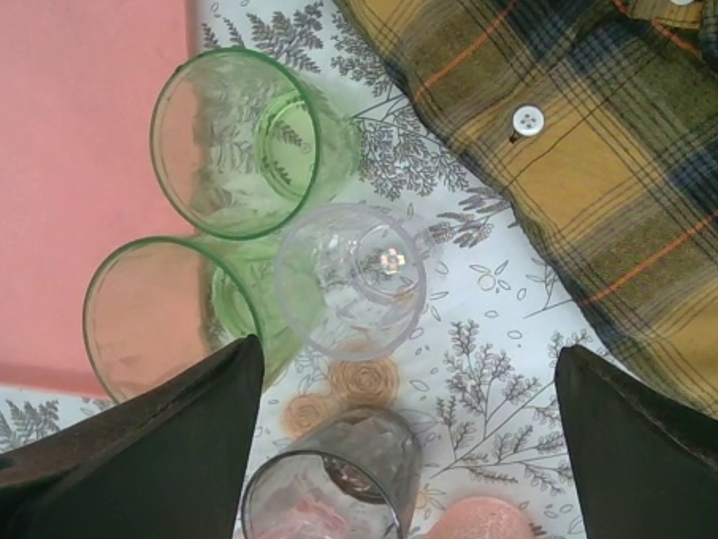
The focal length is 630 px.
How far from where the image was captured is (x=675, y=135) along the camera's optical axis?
0.23m

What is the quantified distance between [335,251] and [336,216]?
42 mm

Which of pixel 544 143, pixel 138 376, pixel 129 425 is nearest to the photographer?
pixel 129 425

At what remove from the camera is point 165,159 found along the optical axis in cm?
26.0

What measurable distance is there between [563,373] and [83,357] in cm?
32.4

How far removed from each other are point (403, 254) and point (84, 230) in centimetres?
18.8

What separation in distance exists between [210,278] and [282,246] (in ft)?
0.34

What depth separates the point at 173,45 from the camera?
1.080ft

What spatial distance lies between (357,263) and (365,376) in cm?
6.2

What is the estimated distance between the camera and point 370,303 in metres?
0.31

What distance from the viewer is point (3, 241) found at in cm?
38.9

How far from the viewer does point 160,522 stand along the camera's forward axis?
0.310 feet

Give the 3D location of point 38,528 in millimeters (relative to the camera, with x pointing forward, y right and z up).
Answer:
(65, -32, -26)

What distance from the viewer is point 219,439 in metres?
0.12

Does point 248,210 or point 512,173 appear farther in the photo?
point 248,210

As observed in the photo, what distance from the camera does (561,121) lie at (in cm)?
24.4

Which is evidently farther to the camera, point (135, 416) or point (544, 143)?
point (544, 143)

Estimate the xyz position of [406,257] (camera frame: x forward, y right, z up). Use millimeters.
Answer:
(308, 24, 6)

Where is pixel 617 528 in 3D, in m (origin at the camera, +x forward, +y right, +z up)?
(0.102, 0.044, -0.044)

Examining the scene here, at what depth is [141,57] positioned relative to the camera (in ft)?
1.10

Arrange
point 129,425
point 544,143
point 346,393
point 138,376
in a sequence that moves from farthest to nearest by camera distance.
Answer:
point 346,393, point 138,376, point 544,143, point 129,425

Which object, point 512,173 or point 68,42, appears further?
point 68,42

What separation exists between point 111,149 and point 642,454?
0.33 metres
